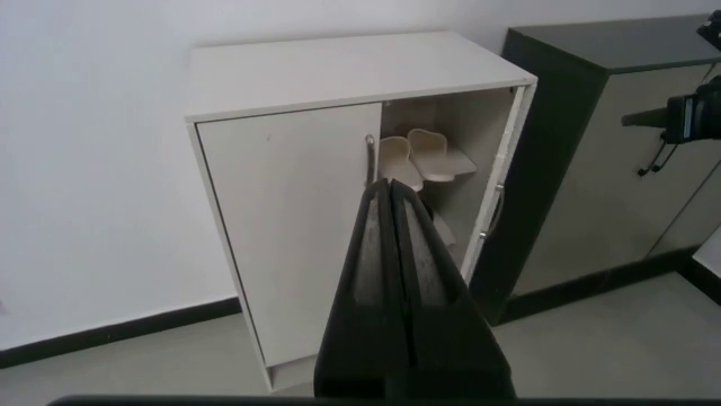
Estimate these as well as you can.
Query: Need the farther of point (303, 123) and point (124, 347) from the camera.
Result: point (124, 347)
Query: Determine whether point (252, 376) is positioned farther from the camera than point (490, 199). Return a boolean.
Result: true
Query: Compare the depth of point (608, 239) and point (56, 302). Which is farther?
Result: point (608, 239)
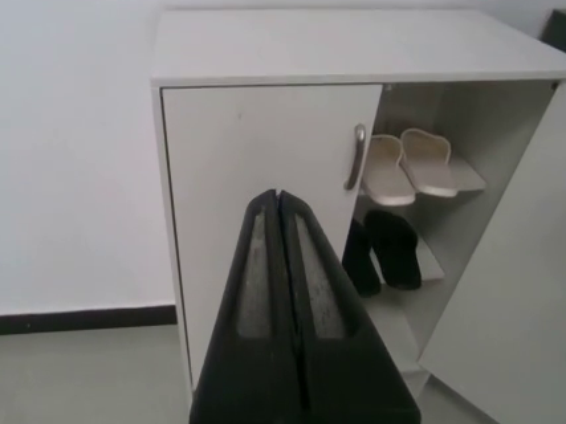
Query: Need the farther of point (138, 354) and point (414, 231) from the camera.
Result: point (138, 354)
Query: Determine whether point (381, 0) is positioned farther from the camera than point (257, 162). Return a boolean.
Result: true
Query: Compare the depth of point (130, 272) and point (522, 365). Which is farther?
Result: point (130, 272)
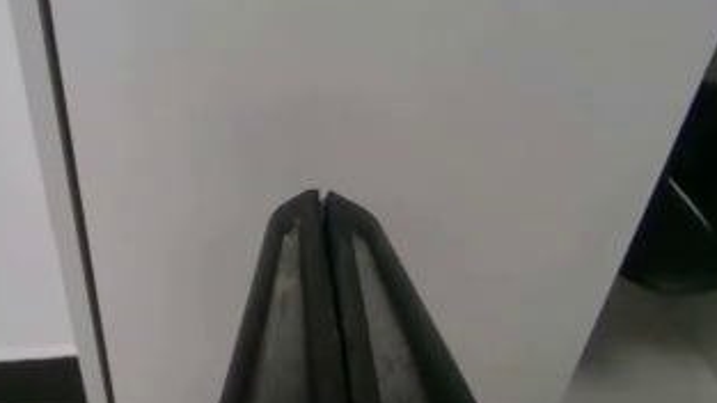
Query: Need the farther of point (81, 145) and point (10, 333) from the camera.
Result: point (10, 333)
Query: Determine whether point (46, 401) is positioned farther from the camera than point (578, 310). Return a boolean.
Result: true
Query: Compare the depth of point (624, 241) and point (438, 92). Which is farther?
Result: point (624, 241)
